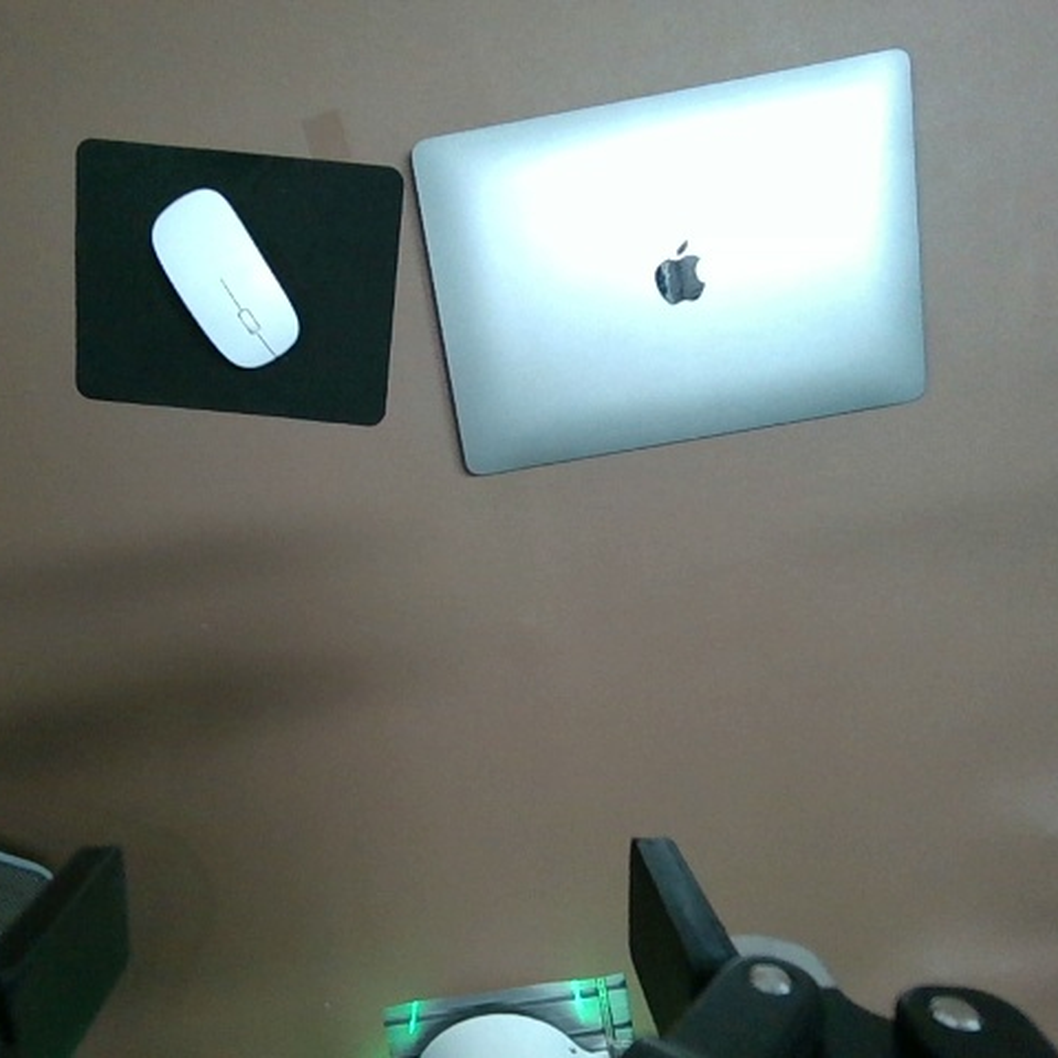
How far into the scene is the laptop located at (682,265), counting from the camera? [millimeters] 534 mm.
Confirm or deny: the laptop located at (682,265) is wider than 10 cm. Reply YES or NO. YES.
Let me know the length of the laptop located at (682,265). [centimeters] 30 cm.
